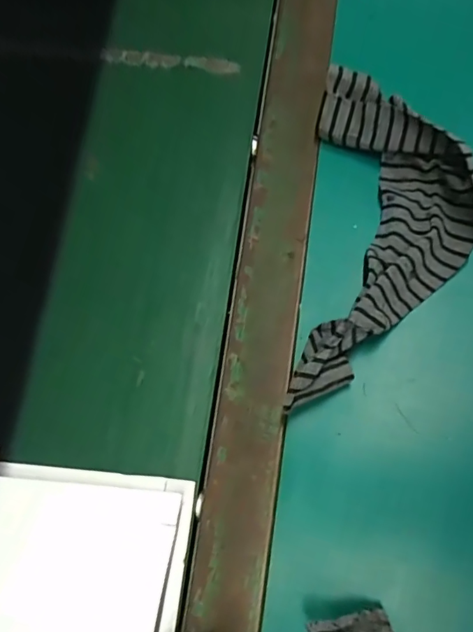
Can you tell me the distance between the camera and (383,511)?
523 mm

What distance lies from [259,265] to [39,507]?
0.23m

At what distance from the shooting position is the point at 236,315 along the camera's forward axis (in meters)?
0.36

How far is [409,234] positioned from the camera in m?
0.35

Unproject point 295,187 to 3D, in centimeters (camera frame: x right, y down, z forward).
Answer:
(5.2, -9.6, 40.4)

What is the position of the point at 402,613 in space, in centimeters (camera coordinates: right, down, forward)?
(19.2, 35.2, 47.7)

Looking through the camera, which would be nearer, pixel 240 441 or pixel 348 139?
pixel 240 441

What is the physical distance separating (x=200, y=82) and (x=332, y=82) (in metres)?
0.13

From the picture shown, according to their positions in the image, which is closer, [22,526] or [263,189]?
[22,526]

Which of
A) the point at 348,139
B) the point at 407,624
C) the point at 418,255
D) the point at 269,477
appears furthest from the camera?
the point at 407,624

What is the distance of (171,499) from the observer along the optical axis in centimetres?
31.5

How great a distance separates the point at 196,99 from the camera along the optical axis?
18.68 inches

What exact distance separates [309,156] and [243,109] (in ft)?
0.25

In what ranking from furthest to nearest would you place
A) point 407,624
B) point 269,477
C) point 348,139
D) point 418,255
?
point 407,624 → point 348,139 → point 418,255 → point 269,477

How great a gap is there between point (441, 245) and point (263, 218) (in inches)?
5.43

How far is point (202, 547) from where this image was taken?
0.30m

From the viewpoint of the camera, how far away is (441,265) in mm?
344

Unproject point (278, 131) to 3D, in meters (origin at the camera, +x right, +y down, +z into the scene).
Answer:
(0.039, -0.141, 0.422)

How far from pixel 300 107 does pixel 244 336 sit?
0.20 metres

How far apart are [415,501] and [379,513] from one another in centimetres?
4.6

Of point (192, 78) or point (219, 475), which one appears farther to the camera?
point (192, 78)

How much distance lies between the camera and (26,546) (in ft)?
1.02

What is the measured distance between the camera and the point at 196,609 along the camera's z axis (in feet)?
0.93
